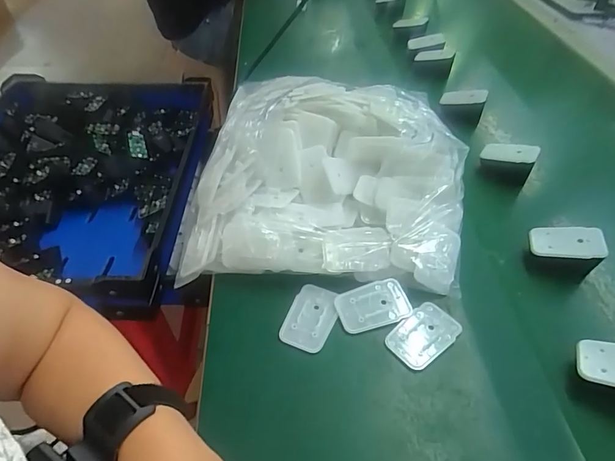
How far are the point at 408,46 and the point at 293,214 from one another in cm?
48.6

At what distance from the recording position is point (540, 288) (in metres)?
0.43

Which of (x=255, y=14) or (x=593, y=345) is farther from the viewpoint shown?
(x=255, y=14)

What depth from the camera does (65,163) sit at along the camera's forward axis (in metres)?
0.75

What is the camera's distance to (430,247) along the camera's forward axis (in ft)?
1.34

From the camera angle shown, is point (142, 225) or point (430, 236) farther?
point (142, 225)

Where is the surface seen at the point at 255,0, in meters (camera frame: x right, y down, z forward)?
(-0.166, -0.739, 1.320)

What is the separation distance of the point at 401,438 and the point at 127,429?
0.662 feet

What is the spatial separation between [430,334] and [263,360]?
0.16 meters

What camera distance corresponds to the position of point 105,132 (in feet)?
2.71

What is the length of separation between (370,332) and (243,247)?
0.15 meters

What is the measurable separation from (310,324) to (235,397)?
0.300 feet

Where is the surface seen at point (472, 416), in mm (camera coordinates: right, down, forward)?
(134, 150, 332)

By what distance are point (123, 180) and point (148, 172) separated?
49 mm

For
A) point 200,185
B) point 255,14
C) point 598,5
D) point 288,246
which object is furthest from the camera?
point 255,14

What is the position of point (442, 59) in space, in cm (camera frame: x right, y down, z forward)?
(23.6, -30.0, 71.9)

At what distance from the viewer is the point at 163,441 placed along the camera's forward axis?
24.0 centimetres

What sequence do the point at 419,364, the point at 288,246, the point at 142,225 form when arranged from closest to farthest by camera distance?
the point at 419,364 → the point at 288,246 → the point at 142,225

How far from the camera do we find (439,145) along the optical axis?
44.4cm

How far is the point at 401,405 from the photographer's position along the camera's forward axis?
0.34 m

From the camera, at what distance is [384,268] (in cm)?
41.5

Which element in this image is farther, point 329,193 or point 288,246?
point 329,193

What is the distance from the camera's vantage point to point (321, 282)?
419mm
